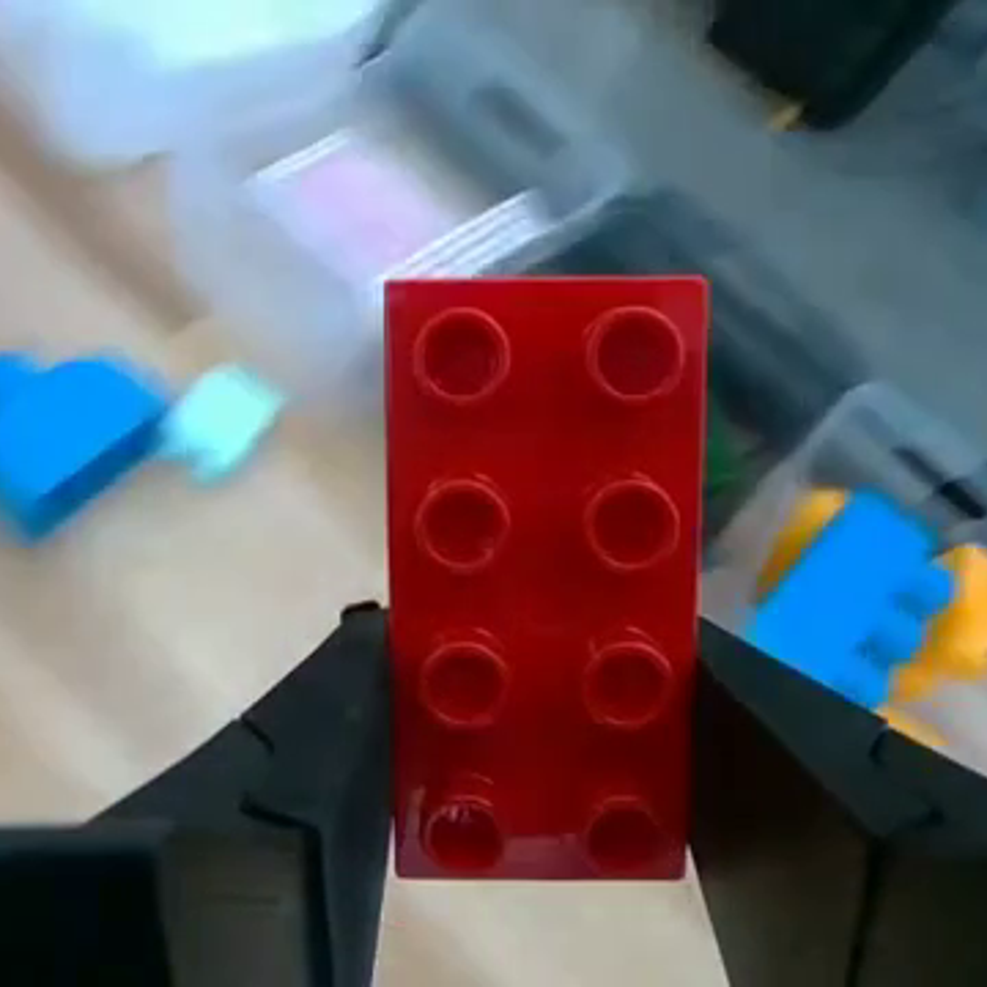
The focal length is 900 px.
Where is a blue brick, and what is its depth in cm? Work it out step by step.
Location: (69, 415)
Endpoints: (0, 354), (105, 488)
Size in pixels = √((105 − 0)² + (488 − 354)²) = 170 px
Actual size ≈ 6.1 cm
Distance = focal length × actual size / size in pixels = 900 × 6.1 / 170 = 32.3 cm
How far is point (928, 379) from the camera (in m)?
2.23
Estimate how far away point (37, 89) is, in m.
0.40
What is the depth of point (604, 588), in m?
0.09
